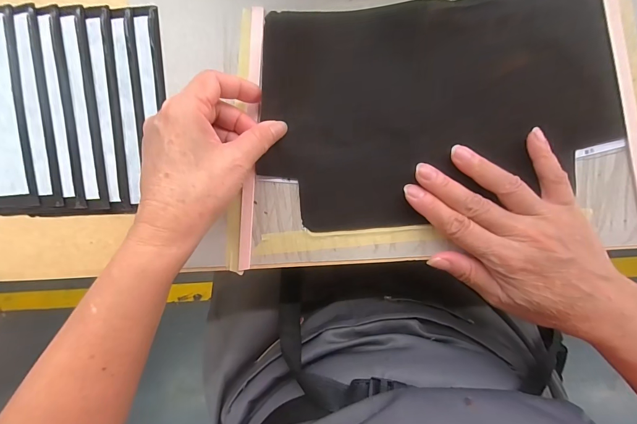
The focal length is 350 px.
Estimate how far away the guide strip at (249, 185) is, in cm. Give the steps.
Endpoints: (257, 6), (242, 273)
Actual size ≈ 22.7 cm
Size in pixels = √((257 − 242)² + (273 − 6)²) = 267 px
Depth = focal length × actual size / size in pixels = 350 × 22.7 / 267 = 29.8 cm
